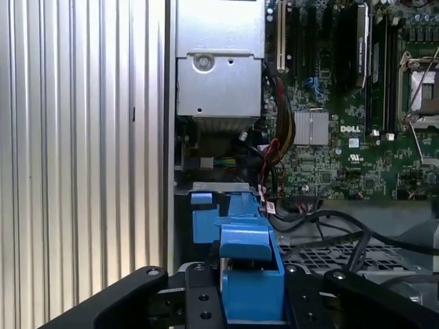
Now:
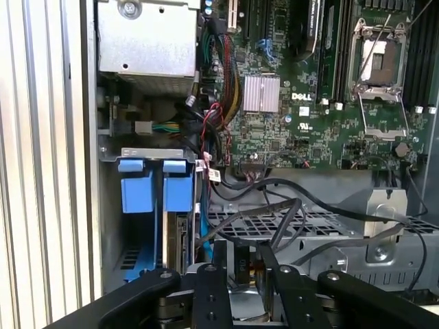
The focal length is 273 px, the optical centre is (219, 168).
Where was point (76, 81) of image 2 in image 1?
[139, 123]
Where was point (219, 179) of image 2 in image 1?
[273, 211]
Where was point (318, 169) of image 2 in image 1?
[372, 200]
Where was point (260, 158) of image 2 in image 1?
[311, 190]
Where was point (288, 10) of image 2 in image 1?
[332, 50]
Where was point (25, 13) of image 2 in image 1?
[101, 69]
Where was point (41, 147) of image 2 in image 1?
[107, 182]
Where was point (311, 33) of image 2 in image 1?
[360, 70]
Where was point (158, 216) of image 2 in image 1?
hidden
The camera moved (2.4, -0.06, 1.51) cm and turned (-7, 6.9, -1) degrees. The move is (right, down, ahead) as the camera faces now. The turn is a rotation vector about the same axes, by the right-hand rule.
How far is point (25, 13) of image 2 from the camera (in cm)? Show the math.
In image 1: (101, 69)
Lens distortion: small
Corrected for the turn = (101, 69) rotated by (7, -6.9, 1) degrees = (54, 19)
Parallax in x = 54 - 25 = 29 px
Pixels from centre = 54 - 219 = -165 px
Depth = (focal length * move right - pixels from centre * move ahead) / parallax = (273 * 2.4 - (-165) * 1.51) / 29 = (655.2 - (-249.15)) / 29 = 904.35 / 29 = 31.2 cm
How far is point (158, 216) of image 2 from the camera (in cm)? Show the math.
In image 1: hidden, so can't triangulate
Depth ~ 23.3 cm
